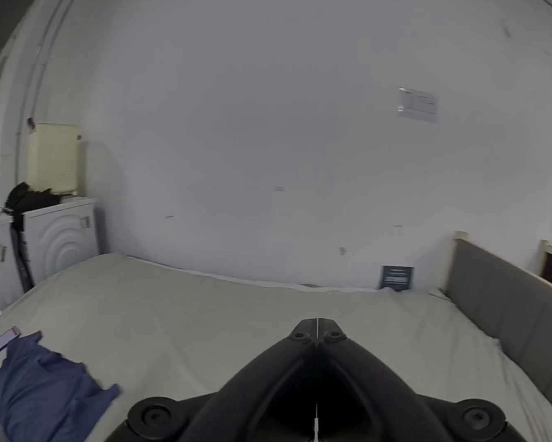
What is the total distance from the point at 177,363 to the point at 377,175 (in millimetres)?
1119

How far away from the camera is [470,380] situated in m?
0.40

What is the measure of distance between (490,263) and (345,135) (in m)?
0.89

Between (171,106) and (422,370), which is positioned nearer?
(422,370)

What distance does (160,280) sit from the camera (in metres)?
1.04

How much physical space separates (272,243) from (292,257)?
0.12 metres

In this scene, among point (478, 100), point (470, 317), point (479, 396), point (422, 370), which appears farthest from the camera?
point (478, 100)

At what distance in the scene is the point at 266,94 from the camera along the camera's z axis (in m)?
1.08

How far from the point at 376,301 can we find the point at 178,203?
3.780ft

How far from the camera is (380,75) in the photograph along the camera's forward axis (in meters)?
0.96

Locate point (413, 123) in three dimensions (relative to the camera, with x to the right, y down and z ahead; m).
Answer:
(0.674, -0.502, 0.967)

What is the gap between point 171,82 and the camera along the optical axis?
1.17 meters

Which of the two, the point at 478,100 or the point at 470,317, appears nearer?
the point at 470,317

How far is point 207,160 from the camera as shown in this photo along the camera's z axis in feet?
3.95

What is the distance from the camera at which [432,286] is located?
1.07 metres

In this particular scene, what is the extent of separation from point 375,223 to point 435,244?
1.207 ft

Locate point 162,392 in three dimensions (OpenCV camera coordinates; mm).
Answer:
(-309, 421, 450)

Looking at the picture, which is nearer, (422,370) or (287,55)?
(422,370)

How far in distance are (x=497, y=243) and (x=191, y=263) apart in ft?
6.05

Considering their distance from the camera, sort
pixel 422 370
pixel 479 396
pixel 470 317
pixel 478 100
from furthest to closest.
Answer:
pixel 478 100
pixel 470 317
pixel 422 370
pixel 479 396

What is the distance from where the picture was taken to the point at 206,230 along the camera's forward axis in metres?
1.27

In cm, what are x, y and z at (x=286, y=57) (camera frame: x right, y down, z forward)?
(2.1, -84.9, 102.9)

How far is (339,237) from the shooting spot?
1137mm
